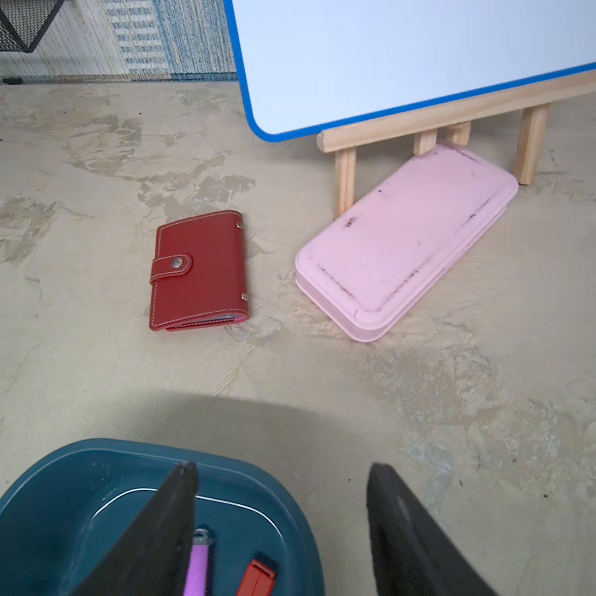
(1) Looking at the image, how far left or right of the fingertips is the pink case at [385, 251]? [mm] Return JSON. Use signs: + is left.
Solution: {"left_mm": -79}
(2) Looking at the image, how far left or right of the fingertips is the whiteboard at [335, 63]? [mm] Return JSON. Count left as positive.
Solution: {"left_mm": -36}
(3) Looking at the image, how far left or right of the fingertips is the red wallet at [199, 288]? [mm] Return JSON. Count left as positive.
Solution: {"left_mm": 70}
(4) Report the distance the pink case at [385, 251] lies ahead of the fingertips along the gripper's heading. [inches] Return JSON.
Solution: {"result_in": 7.5}
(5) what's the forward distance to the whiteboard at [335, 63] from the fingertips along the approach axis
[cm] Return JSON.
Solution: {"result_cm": 22.0}
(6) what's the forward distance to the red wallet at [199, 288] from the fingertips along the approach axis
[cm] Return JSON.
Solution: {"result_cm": 18.8}
